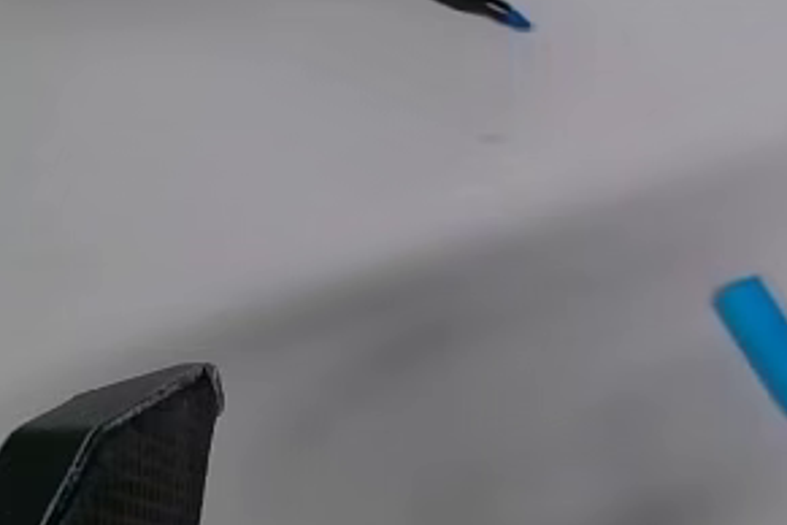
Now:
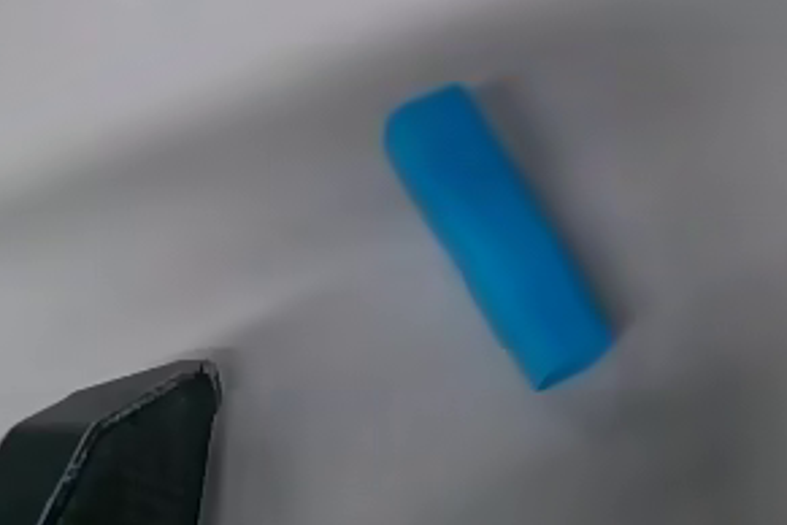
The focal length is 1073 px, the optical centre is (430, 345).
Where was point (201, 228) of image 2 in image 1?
[585, 342]
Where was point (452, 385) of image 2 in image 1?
[705, 422]
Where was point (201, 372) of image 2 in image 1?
on the gripper
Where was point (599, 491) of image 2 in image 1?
[772, 473]
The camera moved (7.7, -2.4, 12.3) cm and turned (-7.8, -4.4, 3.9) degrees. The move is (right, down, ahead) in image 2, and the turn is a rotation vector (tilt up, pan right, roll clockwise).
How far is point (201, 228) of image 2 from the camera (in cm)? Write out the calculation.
Match in image 1: (585, 342)
Lens distortion: small
With the camera's turn undone = (585, 342) rotated by (7.8, 4.4, -3.9) degrees = (667, 180)
Disparity in x = 667 - 201 = 466 px
Pixels from centre = 667 - 430 = 237 px
Depth = (focal length * move right - pixels from centre * move ahead) / disparity = (1073 * 7.7 - 237 * 12.3) / 466 = (8262.1 - 2915.1) / 466 = 5347 / 466 = 11.5 cm
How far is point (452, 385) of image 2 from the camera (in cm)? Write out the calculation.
Match in image 1: (705, 422)
Lens distortion: small
With the camera's turn undone = (705, 422) rotated by (7.8, 4.4, -3.9) degrees = (795, 254)
Disparity in x = 795 - 452 = 343 px
Pixels from centre = 795 - 430 = 365 px
Depth = (focal length * move right - pixels from centre * move ahead) / disparity = (1073 * 7.7 - 365 * 12.3) / 343 = (8262.1 - 4489.5) / 343 = 3772.6 / 343 = 11.0 cm
